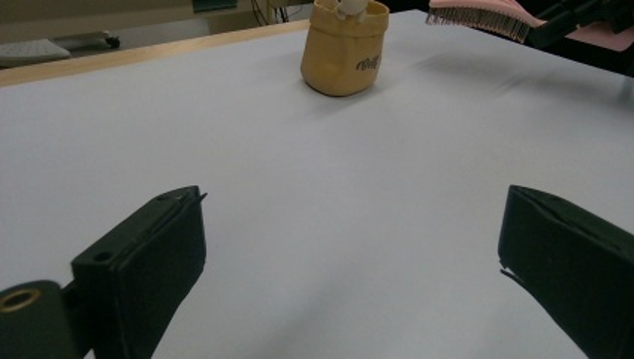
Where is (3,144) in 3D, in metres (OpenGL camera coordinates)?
(-0.225, 0.025, -0.231)

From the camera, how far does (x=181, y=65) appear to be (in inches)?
14.08

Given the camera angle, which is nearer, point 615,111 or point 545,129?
point 545,129

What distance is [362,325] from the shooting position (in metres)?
0.16

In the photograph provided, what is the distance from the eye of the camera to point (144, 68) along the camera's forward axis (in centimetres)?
34.3

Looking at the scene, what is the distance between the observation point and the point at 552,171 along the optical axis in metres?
0.27

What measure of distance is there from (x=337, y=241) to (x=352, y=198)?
4.0 cm

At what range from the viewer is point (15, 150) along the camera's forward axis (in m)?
0.23

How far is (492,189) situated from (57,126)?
34.1 cm

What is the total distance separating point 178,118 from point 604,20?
0.46 meters

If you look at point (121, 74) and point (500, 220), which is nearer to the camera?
point (500, 220)

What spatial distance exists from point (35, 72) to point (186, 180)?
26.7cm

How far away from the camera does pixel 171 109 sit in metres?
0.29

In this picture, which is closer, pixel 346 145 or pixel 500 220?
pixel 500 220

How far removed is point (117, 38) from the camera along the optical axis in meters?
1.81

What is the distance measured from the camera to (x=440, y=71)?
413mm

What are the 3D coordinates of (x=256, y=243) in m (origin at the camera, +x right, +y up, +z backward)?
(-0.035, -0.037, -0.188)
